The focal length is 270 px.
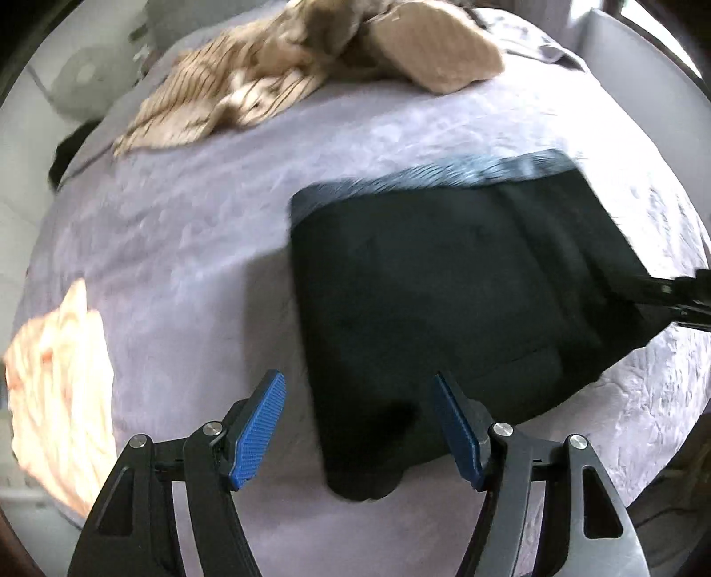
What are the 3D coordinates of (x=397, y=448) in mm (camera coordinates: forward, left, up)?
(125, -20, -74)

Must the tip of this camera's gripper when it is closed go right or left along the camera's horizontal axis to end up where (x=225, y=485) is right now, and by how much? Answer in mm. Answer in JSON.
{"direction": "left", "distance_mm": 34}

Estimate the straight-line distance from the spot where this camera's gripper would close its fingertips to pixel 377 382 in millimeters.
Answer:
13

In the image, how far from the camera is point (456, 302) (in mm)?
150

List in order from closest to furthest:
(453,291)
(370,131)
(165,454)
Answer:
(165,454) < (453,291) < (370,131)

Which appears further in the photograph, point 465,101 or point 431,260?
point 465,101

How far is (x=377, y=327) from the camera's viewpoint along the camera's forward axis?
0.149 metres

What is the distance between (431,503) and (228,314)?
0.745 ft

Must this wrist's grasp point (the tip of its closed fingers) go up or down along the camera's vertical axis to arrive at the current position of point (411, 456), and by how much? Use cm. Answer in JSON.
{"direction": "down", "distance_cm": 4.7}

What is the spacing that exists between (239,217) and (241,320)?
0.113 metres

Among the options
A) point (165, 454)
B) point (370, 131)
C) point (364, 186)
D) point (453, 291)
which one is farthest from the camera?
point (370, 131)

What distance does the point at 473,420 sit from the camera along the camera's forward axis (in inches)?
3.03

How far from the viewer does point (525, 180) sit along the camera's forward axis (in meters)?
0.185

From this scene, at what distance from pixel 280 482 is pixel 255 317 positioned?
0.451 ft

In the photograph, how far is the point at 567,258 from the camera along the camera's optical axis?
0.151 meters

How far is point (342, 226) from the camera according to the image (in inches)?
6.90

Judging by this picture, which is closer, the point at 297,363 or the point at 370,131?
the point at 297,363

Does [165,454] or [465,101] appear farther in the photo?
[465,101]

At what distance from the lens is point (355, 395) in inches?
5.28

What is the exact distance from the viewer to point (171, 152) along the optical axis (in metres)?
0.319

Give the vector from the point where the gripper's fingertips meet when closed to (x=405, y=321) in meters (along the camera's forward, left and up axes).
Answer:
(0.018, -0.026, 0.024)

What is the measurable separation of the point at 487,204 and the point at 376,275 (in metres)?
0.107

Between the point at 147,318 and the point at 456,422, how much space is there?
0.966ft

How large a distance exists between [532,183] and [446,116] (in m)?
0.171

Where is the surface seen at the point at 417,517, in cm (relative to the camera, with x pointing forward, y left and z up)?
(15.7, -4.4, -16.2)

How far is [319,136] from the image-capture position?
0.933 ft

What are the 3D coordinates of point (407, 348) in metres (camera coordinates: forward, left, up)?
(0.143, -0.026, -0.024)
